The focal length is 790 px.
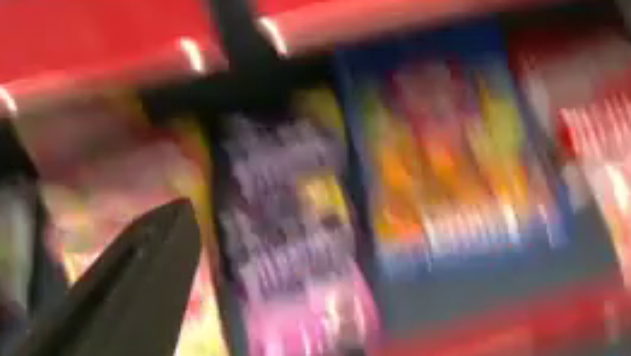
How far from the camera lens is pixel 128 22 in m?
0.309

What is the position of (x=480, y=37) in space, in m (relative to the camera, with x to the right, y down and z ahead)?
(0.159, -0.132, 0.748)

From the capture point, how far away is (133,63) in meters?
0.317

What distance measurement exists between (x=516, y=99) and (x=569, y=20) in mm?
134

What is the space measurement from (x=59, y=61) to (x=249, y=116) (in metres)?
0.453

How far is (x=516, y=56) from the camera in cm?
76.9

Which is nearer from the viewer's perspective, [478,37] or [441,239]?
[441,239]

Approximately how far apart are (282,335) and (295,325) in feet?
0.040

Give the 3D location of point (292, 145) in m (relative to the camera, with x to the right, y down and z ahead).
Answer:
(-0.017, -0.027, 0.732)

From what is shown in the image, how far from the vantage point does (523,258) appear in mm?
648

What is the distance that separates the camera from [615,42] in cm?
73.7

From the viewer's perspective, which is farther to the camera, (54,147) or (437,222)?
(54,147)

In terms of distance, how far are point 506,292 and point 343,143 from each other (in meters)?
0.202

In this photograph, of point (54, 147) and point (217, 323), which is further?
point (54, 147)

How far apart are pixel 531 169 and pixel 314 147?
7.68 inches

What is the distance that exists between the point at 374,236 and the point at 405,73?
0.549 ft

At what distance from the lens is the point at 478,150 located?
26.81 inches

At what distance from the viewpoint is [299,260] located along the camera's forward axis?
668mm

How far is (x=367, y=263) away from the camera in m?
0.666

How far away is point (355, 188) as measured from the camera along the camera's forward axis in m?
0.704

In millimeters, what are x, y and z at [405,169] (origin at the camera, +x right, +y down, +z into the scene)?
(80, -6, 680)
